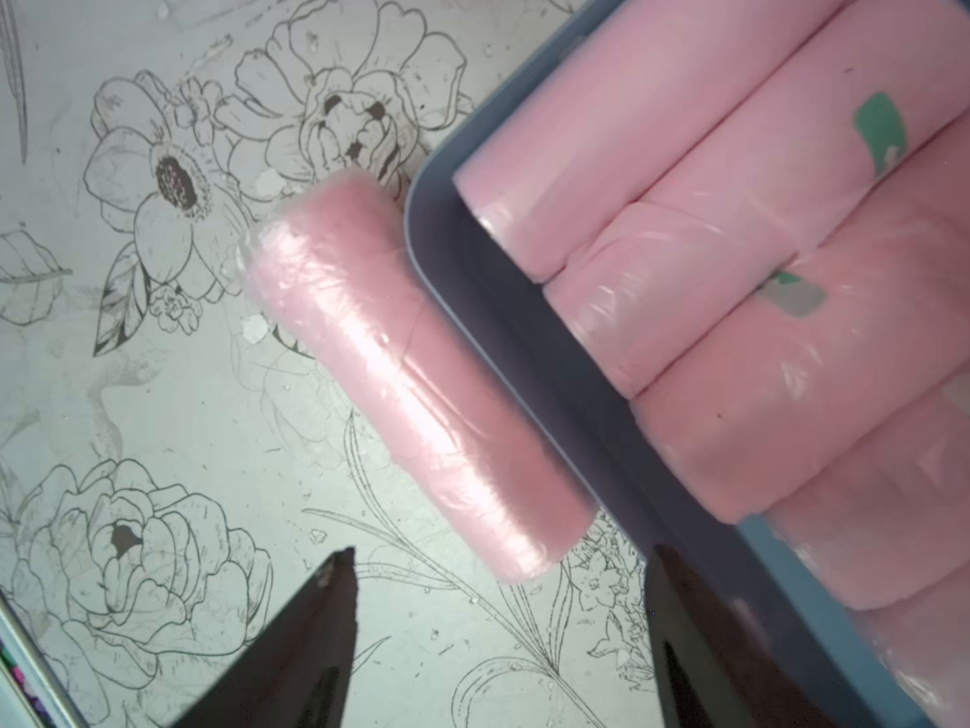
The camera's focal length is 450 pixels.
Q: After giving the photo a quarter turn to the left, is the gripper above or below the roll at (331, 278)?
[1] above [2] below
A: [1] above
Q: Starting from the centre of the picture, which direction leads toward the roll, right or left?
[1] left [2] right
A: [1] left
